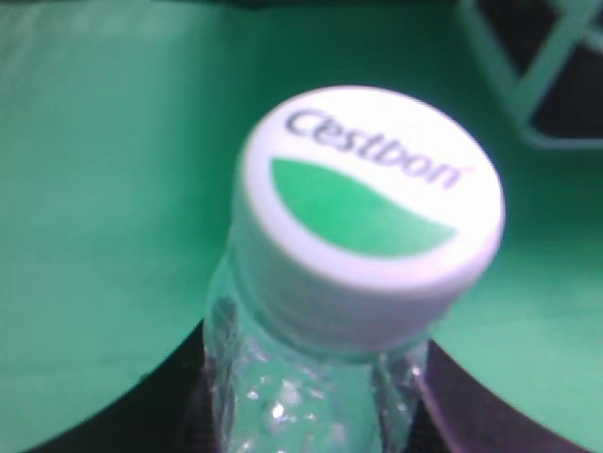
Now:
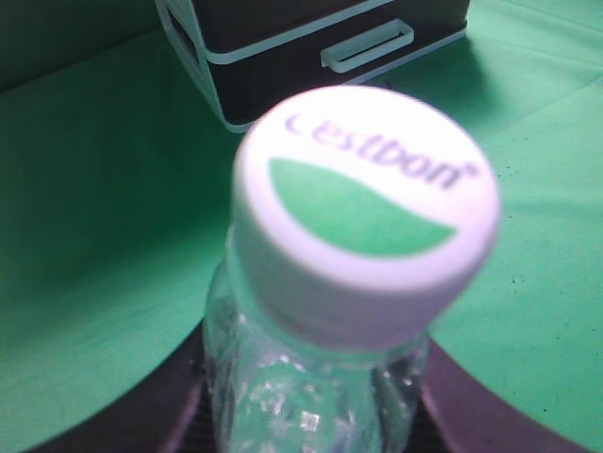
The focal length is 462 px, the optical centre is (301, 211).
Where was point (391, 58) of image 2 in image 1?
out of view
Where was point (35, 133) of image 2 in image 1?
[298, 66]
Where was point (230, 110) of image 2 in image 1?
[549, 115]
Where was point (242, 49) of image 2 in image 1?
out of view
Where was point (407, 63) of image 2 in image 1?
out of view
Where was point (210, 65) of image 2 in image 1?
[574, 49]
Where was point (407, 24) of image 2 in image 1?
out of view
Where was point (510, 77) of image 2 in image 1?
out of view
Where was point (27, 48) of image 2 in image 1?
out of view
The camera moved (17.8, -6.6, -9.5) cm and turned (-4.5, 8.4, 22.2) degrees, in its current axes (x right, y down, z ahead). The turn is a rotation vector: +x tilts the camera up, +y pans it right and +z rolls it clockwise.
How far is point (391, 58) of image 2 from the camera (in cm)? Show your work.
Same point in image 1: out of view, so can't triangulate
Estimated depth ≈ 56.3 cm
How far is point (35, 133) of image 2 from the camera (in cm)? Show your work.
Same point in image 1: (298, 66)
Lens distortion: small
With the camera's turn undone = (298, 66) rotated by (4.5, -8.4, -22.2) degrees = (165, 48)
Disparity in x = 165 - 35 = 130 px
Pixels from centre = 165 - 301 = -136 px
Depth = (focal length * move right - pixels from centre * move ahead) / disparity = (462 * 17.8 - (-136) * (-9.5)) / 130 = (8223.6 - 1292) / 130 = 6931.6 / 130 = 53.3 cm
